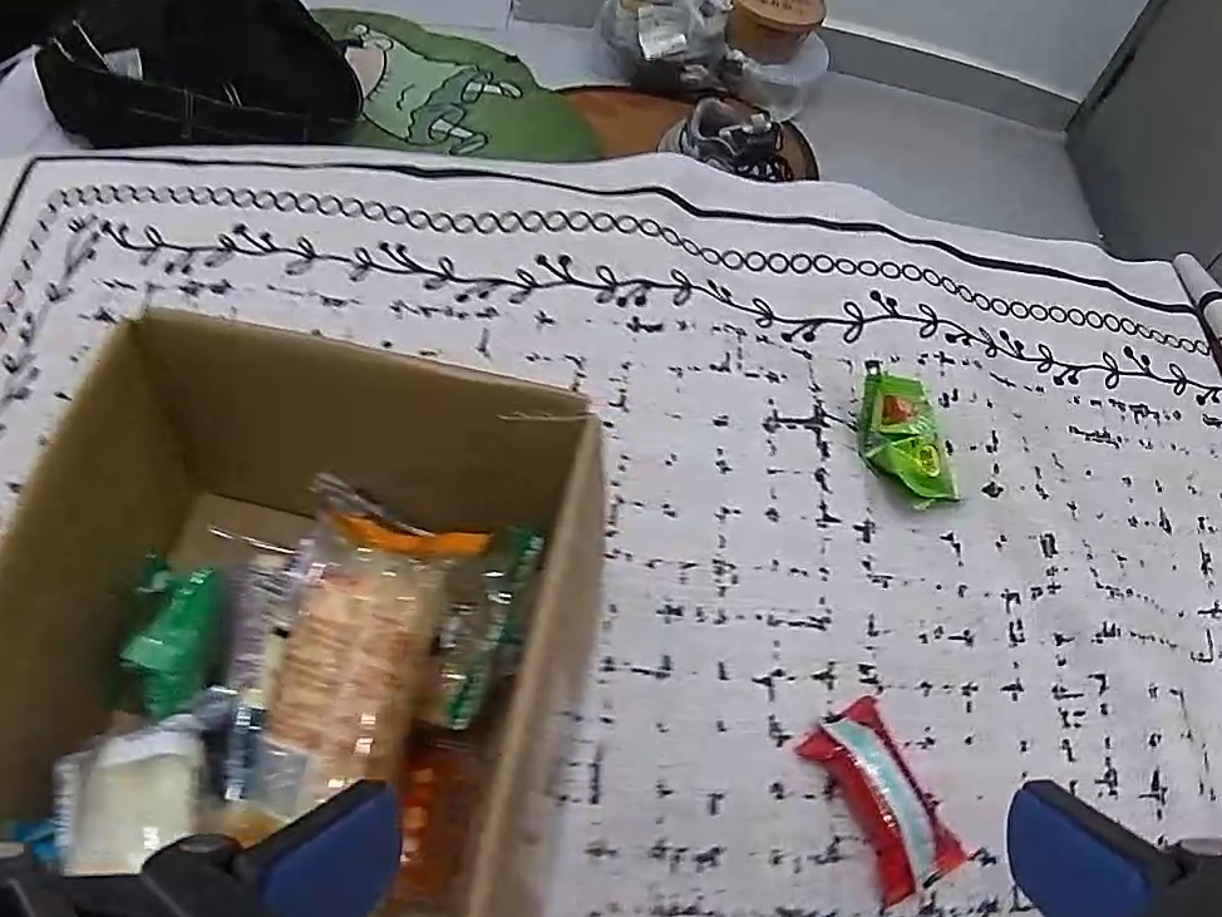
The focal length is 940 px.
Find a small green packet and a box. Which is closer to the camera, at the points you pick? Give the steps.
Small green packet: at (901, 439), depth ~ 35.9 cm
Box: at (197, 433), depth ~ 27.6 cm
Comparison: 27.6 < 35.9
Closer to the camera: box
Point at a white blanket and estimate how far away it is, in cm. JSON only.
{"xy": [1138, 615], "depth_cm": 35.9}
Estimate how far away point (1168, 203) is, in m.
1.130
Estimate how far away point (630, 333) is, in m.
0.379
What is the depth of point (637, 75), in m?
1.102
